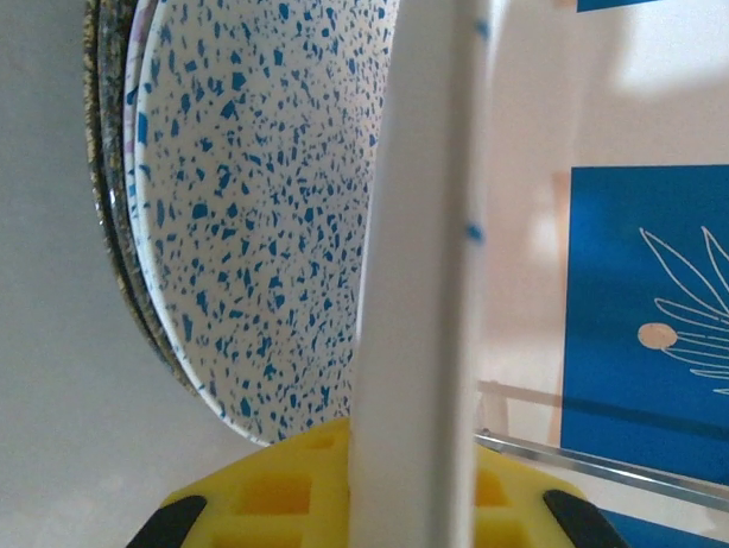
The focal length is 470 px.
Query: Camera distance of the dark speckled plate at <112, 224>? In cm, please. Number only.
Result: 13.5
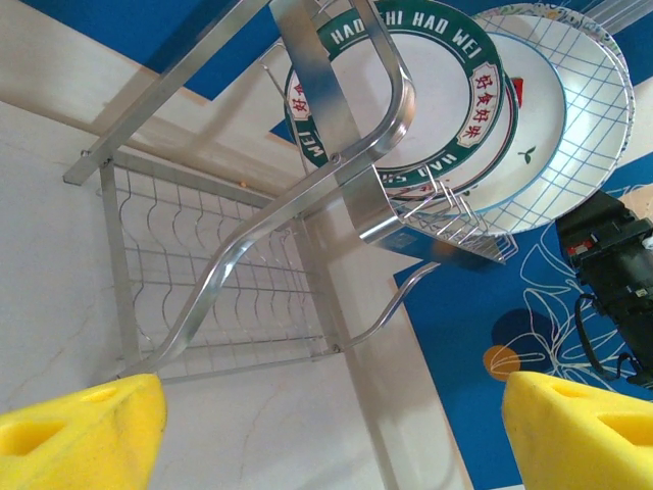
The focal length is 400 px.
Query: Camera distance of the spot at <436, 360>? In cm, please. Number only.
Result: 76.8
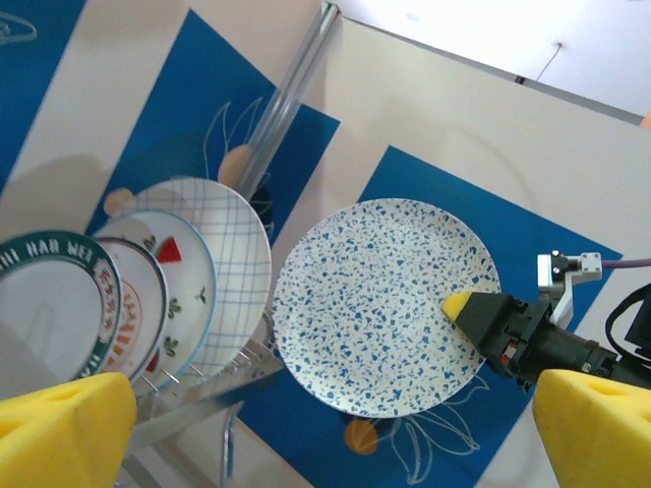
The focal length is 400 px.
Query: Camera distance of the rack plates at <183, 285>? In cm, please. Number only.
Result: 42.5
